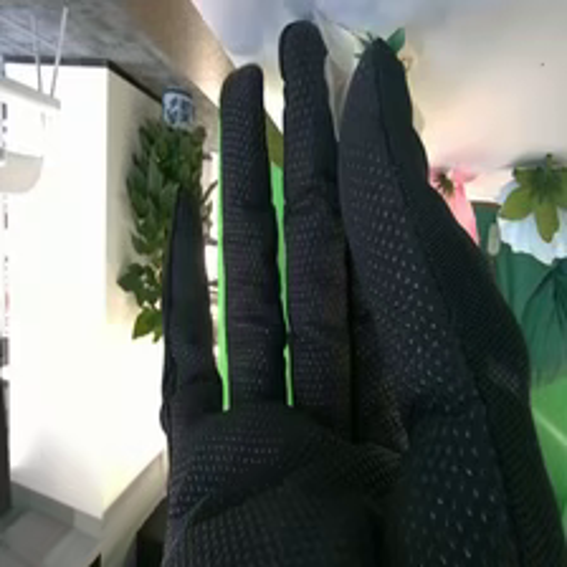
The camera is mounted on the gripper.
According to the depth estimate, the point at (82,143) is 2.33 m from the camera.
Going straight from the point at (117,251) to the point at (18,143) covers 0.80 m.
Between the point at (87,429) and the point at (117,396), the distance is 0.27 m.
